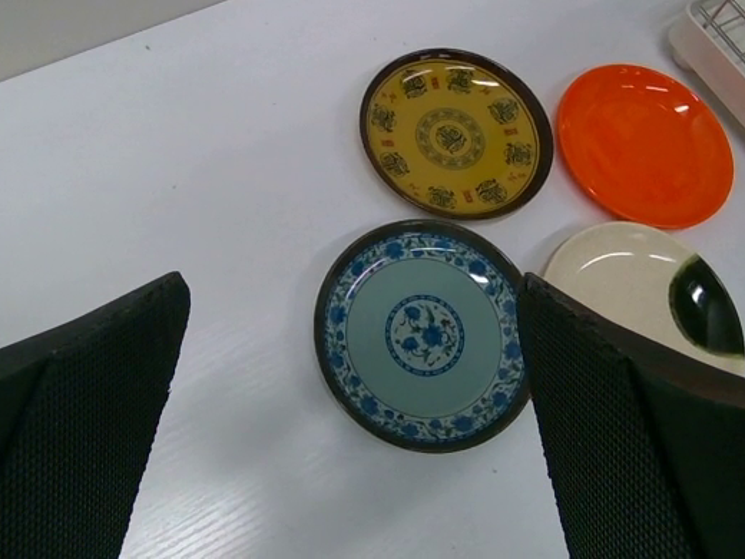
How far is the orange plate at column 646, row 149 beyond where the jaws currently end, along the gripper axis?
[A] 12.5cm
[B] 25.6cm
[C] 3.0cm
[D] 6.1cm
[B] 25.6cm
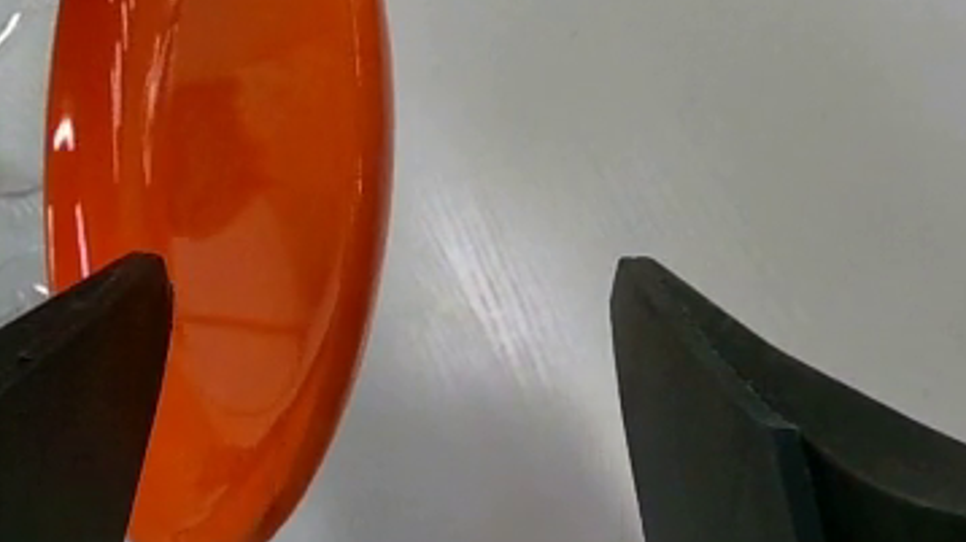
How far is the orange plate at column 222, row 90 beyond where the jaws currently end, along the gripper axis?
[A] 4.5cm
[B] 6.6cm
[B] 6.6cm
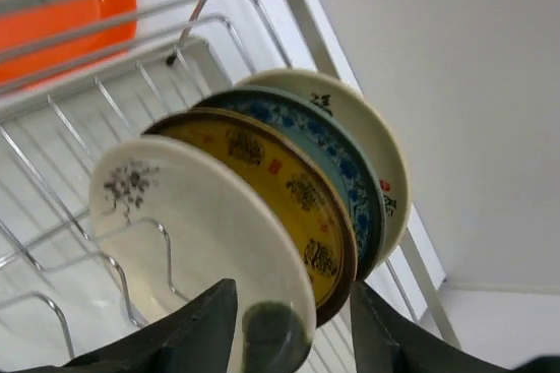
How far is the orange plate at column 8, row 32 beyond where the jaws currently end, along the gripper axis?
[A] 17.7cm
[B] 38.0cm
[A] 17.7cm
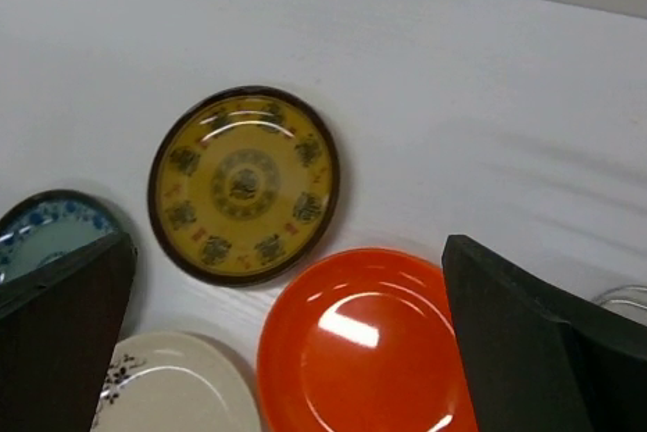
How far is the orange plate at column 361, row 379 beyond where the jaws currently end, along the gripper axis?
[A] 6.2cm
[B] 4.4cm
[B] 4.4cm
